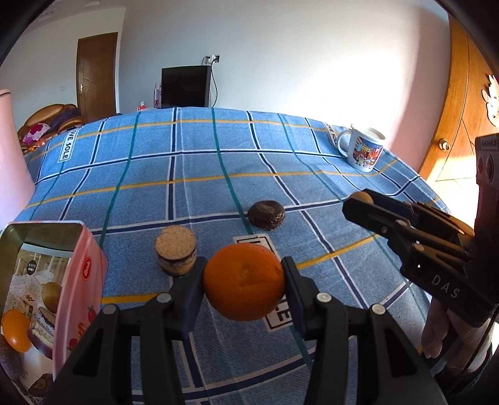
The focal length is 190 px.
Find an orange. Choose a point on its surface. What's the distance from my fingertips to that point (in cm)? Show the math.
Where the fingertips would meet: pixel (243, 262), depth ~ 13.1 cm
Orange: pixel (243, 277), depth ~ 9.0 cm
Forward = object depth - fingertip depth = 9.0 - 13.1 = -4.1 cm
Right of the fingertips ~ 0.0 cm
Down from the fingertips ~ -0.3 cm
Straight-line distance = sqrt(forward**2 + right**2 + down**2) = sqrt((-4.1)**2 + 0.0**2 + (-0.3)**2) = 4.1 cm
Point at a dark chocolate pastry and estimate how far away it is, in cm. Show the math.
Position in the image: (267, 214)
Edge pixels: (247, 215), (284, 215)
Size in pixels = 284 - 247 = 37 px
Real size ~ 3.8 cm
Depth = focal length * real size / size in pixels = 190 * 3.8 / 37 = 19.5 cm
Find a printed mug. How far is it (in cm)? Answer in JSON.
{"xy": [362, 154], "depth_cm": 36.2}
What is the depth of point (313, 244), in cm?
19.4
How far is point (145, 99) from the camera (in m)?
2.22
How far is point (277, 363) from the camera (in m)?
0.10
